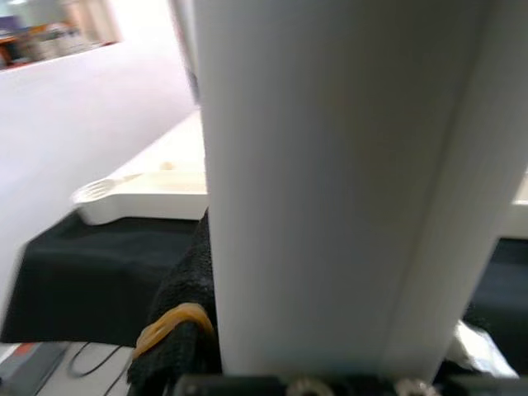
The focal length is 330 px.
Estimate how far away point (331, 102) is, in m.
0.044
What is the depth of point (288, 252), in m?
0.055
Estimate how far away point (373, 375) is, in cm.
6.7
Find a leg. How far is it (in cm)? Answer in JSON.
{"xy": [346, 182], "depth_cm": 4.8}
